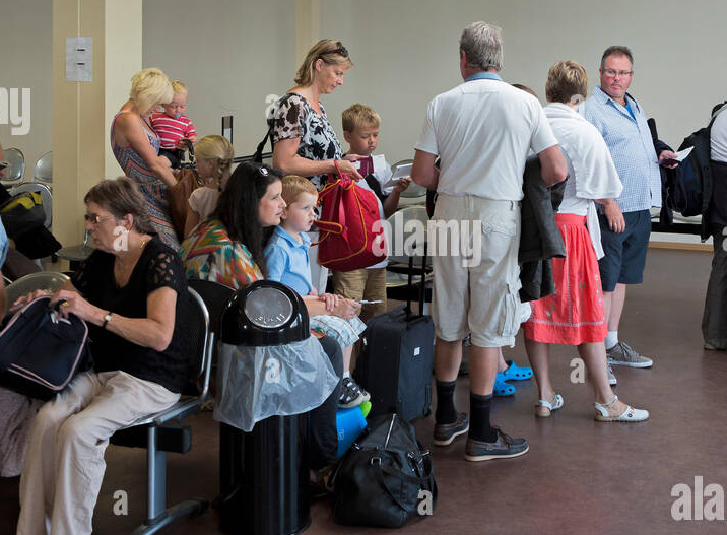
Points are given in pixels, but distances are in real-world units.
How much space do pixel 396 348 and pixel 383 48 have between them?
9.08 m

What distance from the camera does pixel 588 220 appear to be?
5.08 meters

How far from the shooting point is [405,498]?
12.8ft

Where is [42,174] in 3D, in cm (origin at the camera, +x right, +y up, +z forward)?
(-300, 87, 1075)

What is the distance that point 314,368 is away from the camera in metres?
3.77

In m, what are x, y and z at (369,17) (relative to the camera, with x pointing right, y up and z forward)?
(0.07, 2.96, 13.43)

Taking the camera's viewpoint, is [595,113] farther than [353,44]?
No

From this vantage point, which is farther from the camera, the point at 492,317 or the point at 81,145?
the point at 81,145

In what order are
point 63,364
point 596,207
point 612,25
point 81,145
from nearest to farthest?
1. point 63,364
2. point 596,207
3. point 81,145
4. point 612,25

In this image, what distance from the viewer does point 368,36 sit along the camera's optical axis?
1345 cm

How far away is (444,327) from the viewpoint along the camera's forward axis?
181 inches

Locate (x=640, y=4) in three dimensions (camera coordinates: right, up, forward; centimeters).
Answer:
(296, 282, 1196)

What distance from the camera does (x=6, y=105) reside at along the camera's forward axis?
16.1 meters

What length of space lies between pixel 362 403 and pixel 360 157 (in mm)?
1333

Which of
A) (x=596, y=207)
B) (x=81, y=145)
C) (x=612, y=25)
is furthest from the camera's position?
(x=612, y=25)

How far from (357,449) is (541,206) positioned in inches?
49.1

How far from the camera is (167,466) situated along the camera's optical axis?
4.55m

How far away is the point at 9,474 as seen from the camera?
375 cm

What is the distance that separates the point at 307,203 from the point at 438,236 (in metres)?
0.58

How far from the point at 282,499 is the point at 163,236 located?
1487 millimetres

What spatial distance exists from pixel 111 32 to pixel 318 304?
568cm

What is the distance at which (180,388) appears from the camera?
3.65m
